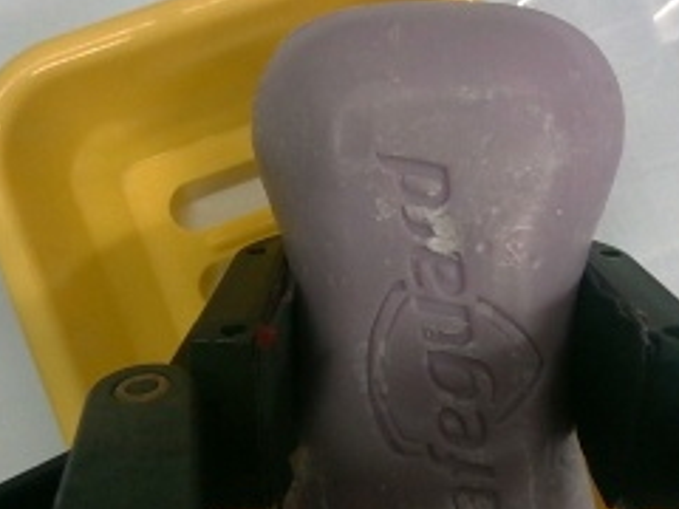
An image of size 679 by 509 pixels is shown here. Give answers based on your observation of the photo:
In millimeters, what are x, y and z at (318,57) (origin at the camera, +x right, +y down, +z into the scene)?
(-3, -25, 80)

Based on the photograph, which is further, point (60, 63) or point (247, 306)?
point (60, 63)

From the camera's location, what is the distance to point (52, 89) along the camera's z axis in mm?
104

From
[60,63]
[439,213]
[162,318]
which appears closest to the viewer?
[439,213]

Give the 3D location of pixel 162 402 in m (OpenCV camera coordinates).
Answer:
(-0.019, 0.016, 0.068)

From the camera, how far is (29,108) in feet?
0.340

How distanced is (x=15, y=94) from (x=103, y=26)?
0.018 meters

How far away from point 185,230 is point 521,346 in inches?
2.97

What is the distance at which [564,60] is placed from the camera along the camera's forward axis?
7.8 cm

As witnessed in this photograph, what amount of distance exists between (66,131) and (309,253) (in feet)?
0.195

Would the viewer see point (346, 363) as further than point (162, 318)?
No

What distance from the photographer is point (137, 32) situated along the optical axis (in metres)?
0.101

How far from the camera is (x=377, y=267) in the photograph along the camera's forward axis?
78 millimetres

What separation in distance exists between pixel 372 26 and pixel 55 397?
0.075m

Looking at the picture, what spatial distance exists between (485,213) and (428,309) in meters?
0.014

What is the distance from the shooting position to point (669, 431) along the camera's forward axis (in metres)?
0.070

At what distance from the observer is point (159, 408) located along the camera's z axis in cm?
6.7

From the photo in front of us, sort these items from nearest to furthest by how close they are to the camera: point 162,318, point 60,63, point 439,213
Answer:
point 439,213 → point 60,63 → point 162,318

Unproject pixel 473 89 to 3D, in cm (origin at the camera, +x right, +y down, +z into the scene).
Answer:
(1.7, -2.0, 7.6)

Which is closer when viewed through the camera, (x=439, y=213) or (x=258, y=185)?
(x=439, y=213)

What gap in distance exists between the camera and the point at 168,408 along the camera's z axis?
0.067 metres

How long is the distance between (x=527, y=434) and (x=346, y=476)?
2.5 cm

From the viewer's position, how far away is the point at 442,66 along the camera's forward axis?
3.03 inches
